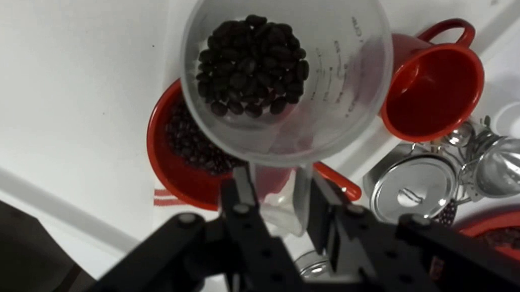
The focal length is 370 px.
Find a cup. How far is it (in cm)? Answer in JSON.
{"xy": [439, 74], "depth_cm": 35.4}
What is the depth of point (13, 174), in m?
0.433
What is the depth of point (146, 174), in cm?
44.5
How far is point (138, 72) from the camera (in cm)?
38.3
